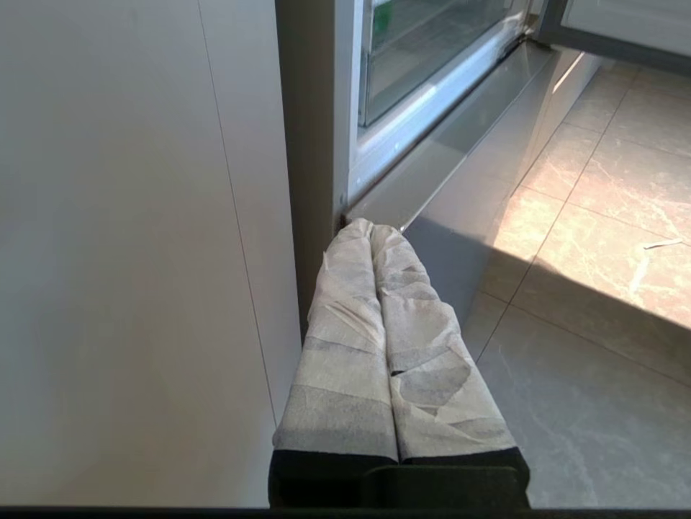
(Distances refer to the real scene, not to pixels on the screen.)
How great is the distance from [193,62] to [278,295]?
0.877 ft

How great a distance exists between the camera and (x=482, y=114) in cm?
58.9

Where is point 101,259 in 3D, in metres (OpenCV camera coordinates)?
(-0.146, 0.000, 0.273)

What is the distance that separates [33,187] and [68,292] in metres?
0.068

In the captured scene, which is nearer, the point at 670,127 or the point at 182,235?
the point at 182,235

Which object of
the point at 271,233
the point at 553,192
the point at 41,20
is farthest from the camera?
the point at 553,192

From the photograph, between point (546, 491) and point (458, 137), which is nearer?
point (458, 137)

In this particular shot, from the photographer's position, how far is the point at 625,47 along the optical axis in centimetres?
67.6

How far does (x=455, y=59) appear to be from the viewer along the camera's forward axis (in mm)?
578

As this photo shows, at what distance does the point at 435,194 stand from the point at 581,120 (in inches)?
70.52

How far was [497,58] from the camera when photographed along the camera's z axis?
0.684 meters

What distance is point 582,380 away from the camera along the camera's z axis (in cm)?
120.1

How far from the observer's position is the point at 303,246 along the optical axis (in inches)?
19.73

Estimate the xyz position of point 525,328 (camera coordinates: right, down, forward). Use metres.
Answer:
(0.494, 0.188, 1.299)

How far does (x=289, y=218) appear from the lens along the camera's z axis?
45.1cm

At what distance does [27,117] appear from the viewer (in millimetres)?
207

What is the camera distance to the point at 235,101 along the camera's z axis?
1.052 feet

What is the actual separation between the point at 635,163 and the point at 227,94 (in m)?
1.892

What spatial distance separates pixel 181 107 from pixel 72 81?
70 mm

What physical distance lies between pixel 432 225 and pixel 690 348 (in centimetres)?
112.9

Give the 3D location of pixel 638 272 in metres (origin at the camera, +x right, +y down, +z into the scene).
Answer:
(0.882, 0.038, 1.434)

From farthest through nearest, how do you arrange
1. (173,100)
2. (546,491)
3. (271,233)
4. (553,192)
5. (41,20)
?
(553,192), (546,491), (271,233), (173,100), (41,20)

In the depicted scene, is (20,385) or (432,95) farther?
(432,95)
